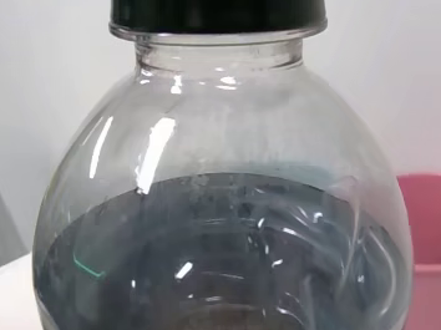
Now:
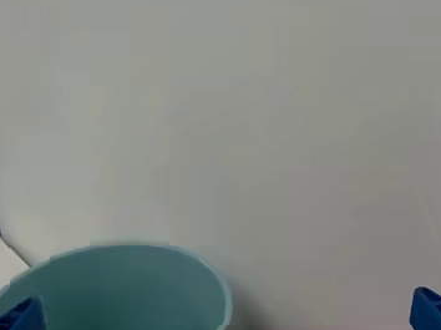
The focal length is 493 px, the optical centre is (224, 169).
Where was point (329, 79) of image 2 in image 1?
[381, 4]
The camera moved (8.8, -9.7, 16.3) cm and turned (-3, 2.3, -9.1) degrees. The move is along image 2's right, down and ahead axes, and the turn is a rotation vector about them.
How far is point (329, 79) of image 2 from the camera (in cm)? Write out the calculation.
Match in image 1: (381, 4)
Lens distortion: small
Corrected for the turn = (381, 4) rotated by (3, -2.3, 9.1) degrees = (388, 3)
Disparity in y = 3 - 79 = -76 px
Pixels from centre = 3 - 169 = -166 px
Depth = (focal length * move down - pixels from centre * move ahead) / disparity = (493 * (-9.7) - (-166) * 16.3) / (-76) = (-4782.1 - (-2705.8)) / (-76) = -2076.3 / (-76) = 27.3 cm
